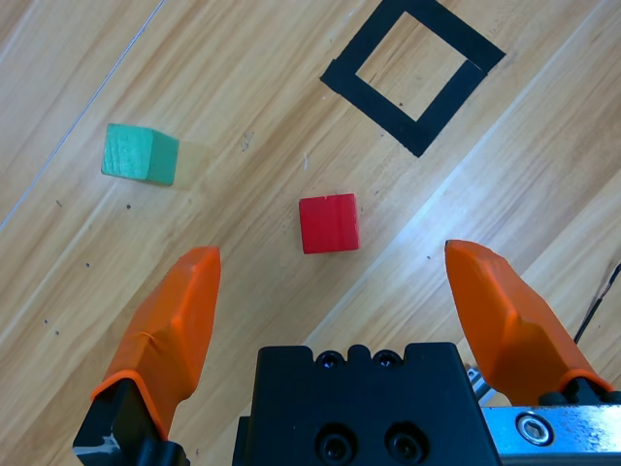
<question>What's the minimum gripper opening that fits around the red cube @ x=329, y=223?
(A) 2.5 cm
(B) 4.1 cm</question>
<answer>(B) 4.1 cm</answer>
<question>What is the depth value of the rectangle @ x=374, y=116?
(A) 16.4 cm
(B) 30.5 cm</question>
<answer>(B) 30.5 cm</answer>
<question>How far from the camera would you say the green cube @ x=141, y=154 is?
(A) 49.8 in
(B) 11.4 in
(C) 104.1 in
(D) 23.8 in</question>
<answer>(B) 11.4 in</answer>
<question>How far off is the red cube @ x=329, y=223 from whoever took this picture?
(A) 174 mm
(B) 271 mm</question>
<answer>(B) 271 mm</answer>
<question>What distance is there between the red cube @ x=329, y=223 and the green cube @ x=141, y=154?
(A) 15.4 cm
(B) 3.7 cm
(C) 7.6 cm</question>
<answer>(A) 15.4 cm</answer>
